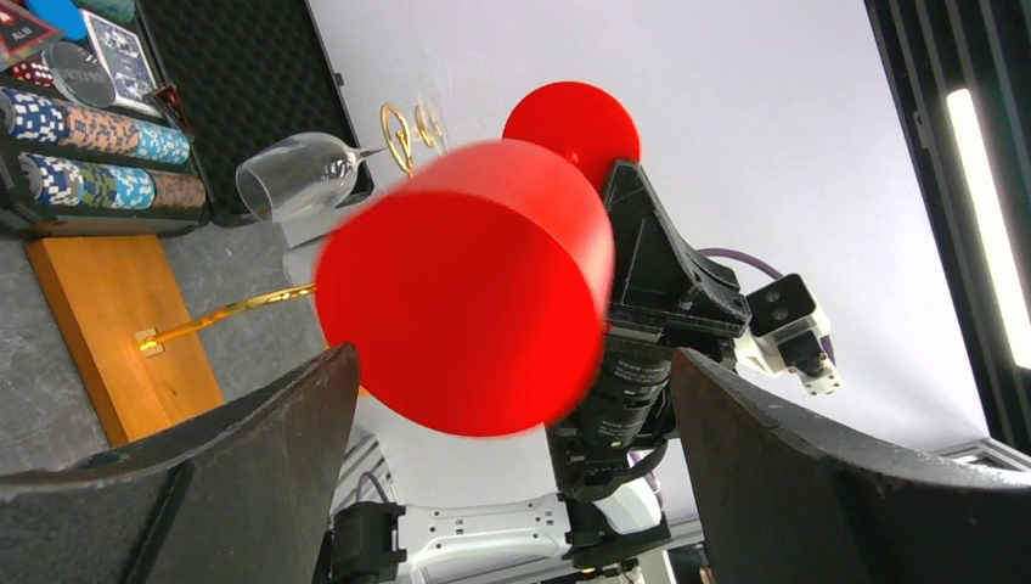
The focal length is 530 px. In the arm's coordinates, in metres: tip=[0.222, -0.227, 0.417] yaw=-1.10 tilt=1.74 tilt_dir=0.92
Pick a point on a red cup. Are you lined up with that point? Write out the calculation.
Red cup: pixel (463, 274)
Where the gripper would land if lowered straight down: (431, 389)
Gap right in the picture ≈ -0.031 m, ignoring height (the point only appears right of the landing spot because of the viewpoint)
Gap up in the picture ≈ -0.009 m, ignoring height (the point only appears above the landing spot because of the viewpoint)
Picture right, in the arm's axes = (cos(yaw), sin(yaw)) = (cos(-1.10), sin(-1.10)) = (0.454, -0.891)
Picture up, in the arm's axes = (-sin(yaw), cos(yaw)) = (0.891, 0.454)
Move = gap right * picture right + gap up * picture up = -0.031 * (0.454, -0.891) + (-0.009) * (0.891, 0.454) = (-0.022, 0.024) m
Goal = tip + move = (0.222, -0.227) + (-0.022, 0.024) = (0.200, -0.203) m
Length of the move = sqrt((-0.022)^2 + 0.024^2) = 0.033 m
Lined up (within 0.02 m)? 0.033 >= 0.02, so no
